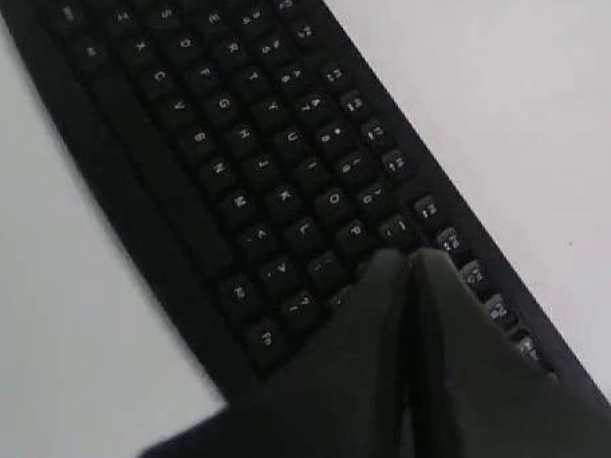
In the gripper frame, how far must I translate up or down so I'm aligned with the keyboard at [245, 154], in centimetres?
4.2 centimetres down
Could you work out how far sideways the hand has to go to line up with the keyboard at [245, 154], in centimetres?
7.5 centimetres to the left
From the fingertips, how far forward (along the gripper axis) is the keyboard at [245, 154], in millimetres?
200 millimetres
